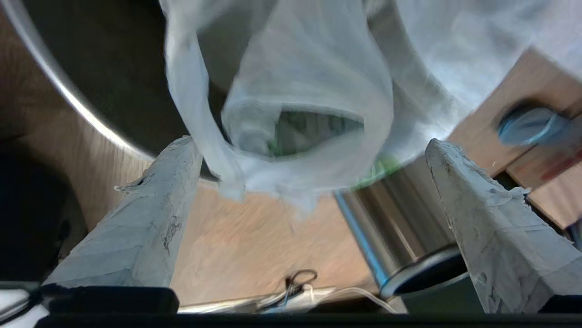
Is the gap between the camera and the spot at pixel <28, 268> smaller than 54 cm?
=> yes
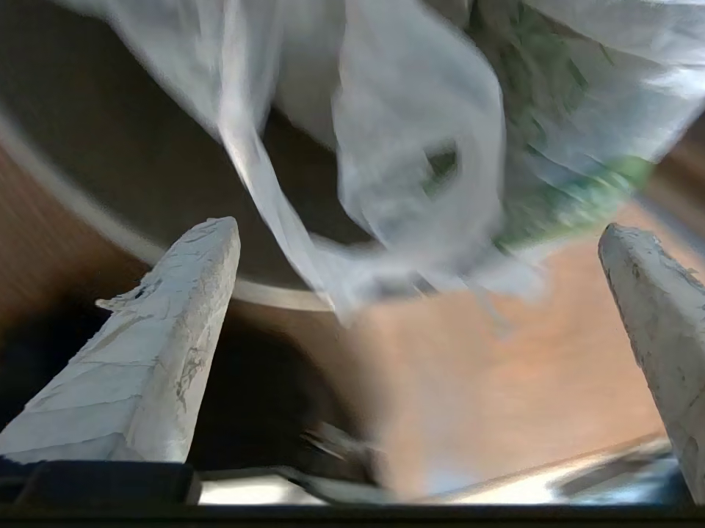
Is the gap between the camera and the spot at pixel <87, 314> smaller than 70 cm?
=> yes
